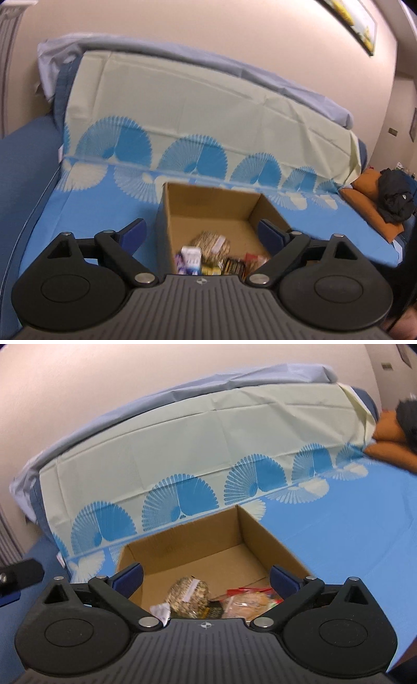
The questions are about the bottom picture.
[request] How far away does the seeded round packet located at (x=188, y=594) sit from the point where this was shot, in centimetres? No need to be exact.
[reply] About 33 centimetres.
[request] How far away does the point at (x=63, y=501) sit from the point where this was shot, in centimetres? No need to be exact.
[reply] About 58 centimetres.
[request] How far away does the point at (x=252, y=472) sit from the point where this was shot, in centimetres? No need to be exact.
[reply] About 70 centimetres.
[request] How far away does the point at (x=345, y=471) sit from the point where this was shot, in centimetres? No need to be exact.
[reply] About 71 centimetres.
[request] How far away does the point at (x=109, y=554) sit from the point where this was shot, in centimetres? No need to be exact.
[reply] About 64 centimetres.
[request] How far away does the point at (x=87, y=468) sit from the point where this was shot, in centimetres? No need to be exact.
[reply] About 58 centimetres.
